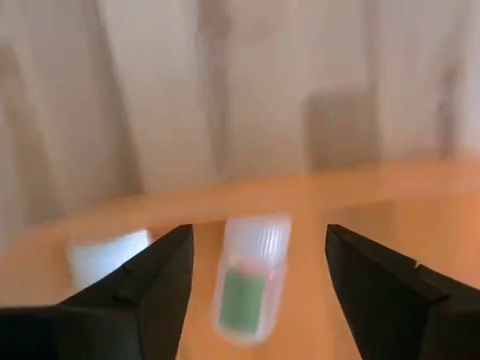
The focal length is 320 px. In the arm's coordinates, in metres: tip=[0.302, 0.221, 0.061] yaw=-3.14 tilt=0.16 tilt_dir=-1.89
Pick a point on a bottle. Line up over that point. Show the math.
Bottle: pixel (262, 248)
Going straight down, the gripper lands at: (248, 190)
Gap right in the image ≈ 0.006 m
Gap up in the image ≈ -0.024 m
Image right, in the arm's axes = (cos(yaw), sin(yaw)) = (cos(-3.14), sin(-3.14)) = (-1.000, -0.002)
Image up, in the arm's axes = (-sin(yaw), cos(yaw)) = (0.002, -1.000)
Move = gap right × image right + gap up × image up = 0.006 × (-1.000, -0.002) + (-0.024) × (0.002, -1.000) = (-0.006, 0.024) m
Goal = tip + move = (0.302, 0.221) + (-0.006, 0.024) = (0.296, 0.245) m
Length of the move = √((-0.006)² + 0.024²) = 0.025 m
Lined up before the move (within 0.02 m)? 0.025 ≥ 0.02, so no
